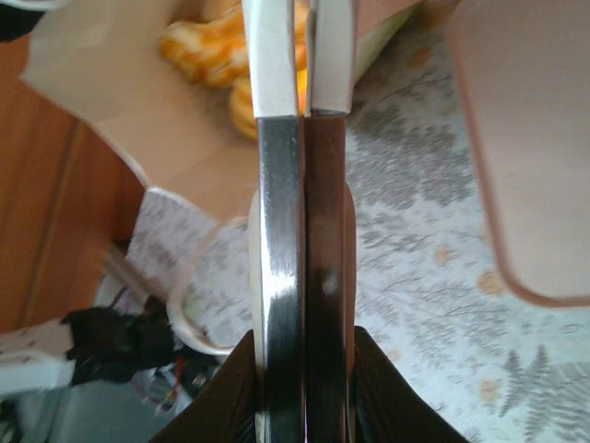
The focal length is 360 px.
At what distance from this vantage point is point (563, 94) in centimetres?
26.1

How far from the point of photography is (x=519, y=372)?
0.258 m

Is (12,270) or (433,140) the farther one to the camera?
(12,270)

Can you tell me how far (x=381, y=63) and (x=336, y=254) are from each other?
0.362 meters

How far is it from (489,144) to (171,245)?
19.20 inches

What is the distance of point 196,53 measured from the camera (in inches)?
10.15

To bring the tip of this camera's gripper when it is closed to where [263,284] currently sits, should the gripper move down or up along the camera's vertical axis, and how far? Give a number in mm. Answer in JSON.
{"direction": "up", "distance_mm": 21}

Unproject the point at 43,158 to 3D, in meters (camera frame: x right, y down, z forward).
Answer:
(-0.434, -0.114, 0.610)

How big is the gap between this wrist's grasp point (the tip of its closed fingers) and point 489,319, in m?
0.235

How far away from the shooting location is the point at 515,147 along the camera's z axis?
0.277 metres

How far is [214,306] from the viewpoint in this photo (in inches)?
19.61

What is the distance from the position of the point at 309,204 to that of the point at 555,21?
32.0cm

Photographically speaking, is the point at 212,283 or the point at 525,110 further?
the point at 212,283

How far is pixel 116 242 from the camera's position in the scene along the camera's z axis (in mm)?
741

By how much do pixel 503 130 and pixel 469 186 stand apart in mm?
50

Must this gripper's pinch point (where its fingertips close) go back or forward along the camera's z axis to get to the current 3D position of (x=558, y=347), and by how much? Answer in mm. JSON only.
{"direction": "forward", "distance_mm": 149}

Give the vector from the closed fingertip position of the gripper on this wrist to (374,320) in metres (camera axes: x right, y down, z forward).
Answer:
(0.072, 0.058, 0.242)

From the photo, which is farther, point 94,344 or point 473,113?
point 94,344

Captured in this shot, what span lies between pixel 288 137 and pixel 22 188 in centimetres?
71.2

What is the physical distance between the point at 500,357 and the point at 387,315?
0.095 metres

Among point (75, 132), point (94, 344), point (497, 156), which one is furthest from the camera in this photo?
point (75, 132)

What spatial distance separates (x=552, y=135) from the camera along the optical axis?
0.859ft

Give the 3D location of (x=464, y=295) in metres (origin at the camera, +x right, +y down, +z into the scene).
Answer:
(0.136, 0.057, 0.290)

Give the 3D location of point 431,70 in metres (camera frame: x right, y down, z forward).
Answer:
(0.127, -0.145, 0.335)

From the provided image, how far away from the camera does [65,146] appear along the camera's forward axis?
0.627m

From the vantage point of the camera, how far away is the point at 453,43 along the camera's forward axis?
1.047 feet

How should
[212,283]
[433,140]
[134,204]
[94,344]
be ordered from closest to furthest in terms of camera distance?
1. [433,140]
2. [94,344]
3. [212,283]
4. [134,204]
